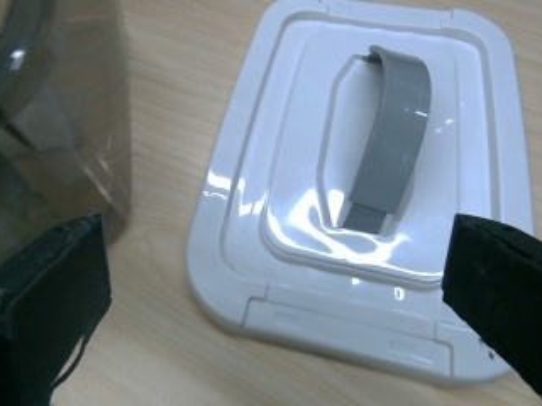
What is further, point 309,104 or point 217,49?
point 217,49

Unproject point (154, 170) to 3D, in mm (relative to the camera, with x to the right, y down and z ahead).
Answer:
(-70, -20, 217)

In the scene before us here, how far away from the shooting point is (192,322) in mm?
179

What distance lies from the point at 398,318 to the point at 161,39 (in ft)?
0.795

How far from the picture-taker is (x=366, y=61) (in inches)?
9.83

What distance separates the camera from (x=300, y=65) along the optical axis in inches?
9.75

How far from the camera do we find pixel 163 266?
0.191m

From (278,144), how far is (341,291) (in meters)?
0.091

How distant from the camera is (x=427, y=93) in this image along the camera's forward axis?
188 mm

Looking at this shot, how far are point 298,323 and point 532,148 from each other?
176mm

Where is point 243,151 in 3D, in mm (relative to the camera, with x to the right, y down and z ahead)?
(-17, -30, 213)

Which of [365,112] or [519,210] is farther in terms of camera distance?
[365,112]

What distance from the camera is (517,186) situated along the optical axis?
208 millimetres

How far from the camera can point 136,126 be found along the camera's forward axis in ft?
0.759

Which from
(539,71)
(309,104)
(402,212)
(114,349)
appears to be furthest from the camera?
(539,71)

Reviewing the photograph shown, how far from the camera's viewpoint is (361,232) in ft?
0.635

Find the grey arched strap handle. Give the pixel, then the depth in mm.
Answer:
[392,141], 180 mm

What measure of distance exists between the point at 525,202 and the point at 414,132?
7.7 cm
